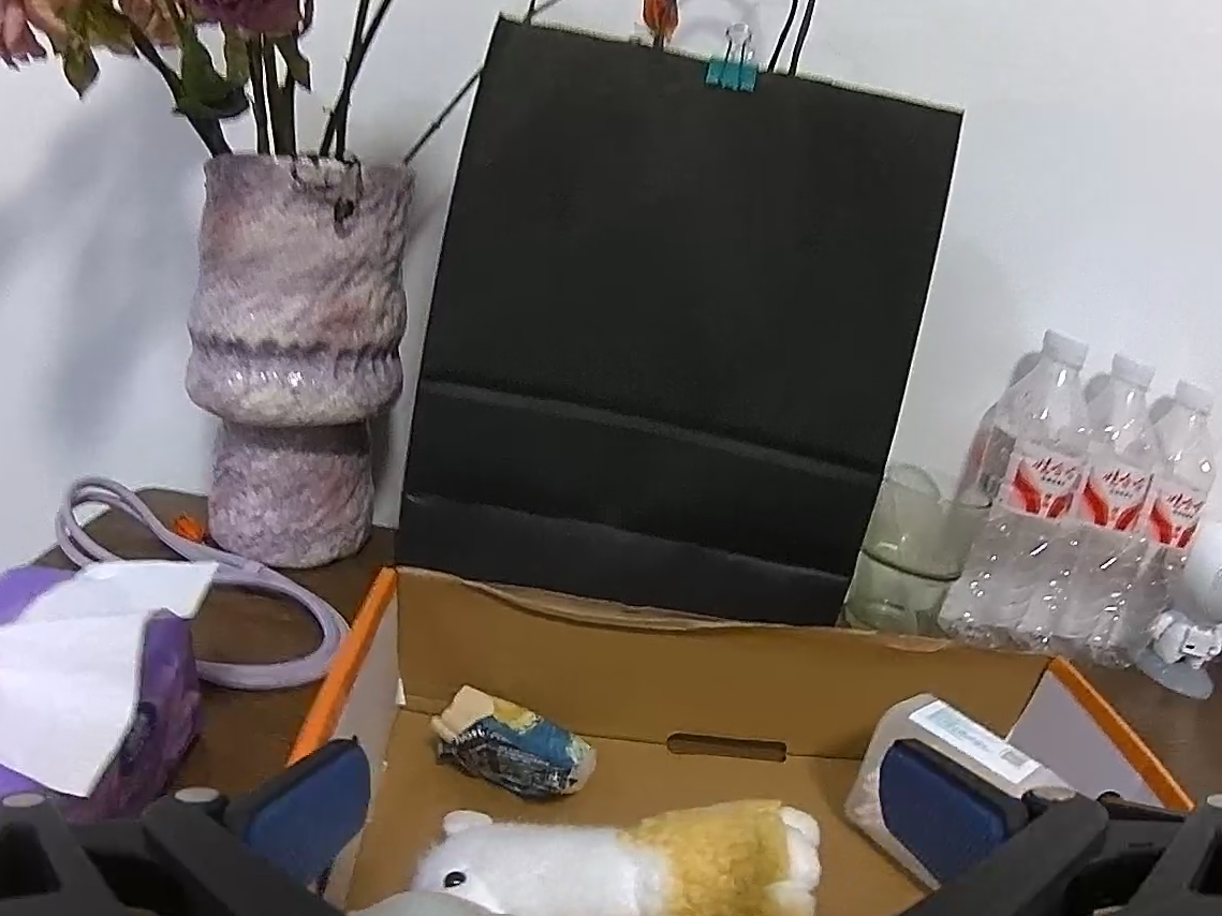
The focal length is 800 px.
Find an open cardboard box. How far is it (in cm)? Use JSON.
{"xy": [729, 677], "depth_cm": 35.2}
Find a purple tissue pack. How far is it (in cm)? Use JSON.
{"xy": [20, 720], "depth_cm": 18.6}
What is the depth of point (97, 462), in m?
0.538
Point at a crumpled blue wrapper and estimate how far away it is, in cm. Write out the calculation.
Position in the image: (514, 741)
Opposite edges: (439, 716), (587, 781)
Size in the image = √((587 − 439)² + (781 − 716)²) = 162 px
Physical size ≈ 6.5 cm
Depth = focal length × physical size / size in the image = 800 × 6.5 / 162 = 32.1 cm
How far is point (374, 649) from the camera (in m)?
0.290
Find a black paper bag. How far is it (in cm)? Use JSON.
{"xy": [686, 334], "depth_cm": 39.8}
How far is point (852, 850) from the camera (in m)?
0.316
